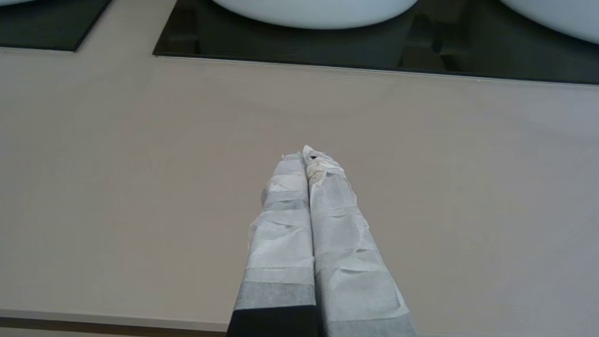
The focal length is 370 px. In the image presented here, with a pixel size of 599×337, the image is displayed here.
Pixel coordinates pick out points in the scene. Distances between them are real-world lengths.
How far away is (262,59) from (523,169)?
23.8cm

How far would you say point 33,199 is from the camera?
240 millimetres

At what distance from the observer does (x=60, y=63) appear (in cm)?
33.4

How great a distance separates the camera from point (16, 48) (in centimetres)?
34.3

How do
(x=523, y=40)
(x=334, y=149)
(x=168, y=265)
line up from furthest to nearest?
(x=523, y=40) → (x=334, y=149) → (x=168, y=265)

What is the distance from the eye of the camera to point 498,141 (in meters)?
0.306

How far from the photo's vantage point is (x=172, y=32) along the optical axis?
0.368 metres

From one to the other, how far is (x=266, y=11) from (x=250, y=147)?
0.164 metres

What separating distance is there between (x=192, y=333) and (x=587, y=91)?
0.394 metres

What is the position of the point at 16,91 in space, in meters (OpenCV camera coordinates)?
(-0.250, -0.068, 0.308)

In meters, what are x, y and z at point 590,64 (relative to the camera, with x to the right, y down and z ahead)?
(0.283, -0.101, 0.378)

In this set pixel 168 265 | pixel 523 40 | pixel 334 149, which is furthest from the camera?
pixel 523 40

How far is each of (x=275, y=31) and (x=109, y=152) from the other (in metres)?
0.205

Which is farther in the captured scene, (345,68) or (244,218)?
(345,68)

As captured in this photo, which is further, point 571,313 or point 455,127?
point 455,127

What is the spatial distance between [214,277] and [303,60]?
224 millimetres

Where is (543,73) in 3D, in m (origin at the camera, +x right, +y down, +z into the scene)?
(0.231, -0.090, 0.365)

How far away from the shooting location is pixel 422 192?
267 millimetres

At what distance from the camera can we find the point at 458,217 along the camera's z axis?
25.6cm

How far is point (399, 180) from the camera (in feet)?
0.897

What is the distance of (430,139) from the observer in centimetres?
30.1

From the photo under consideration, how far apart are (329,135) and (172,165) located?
4.89 inches

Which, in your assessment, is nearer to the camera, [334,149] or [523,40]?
[334,149]
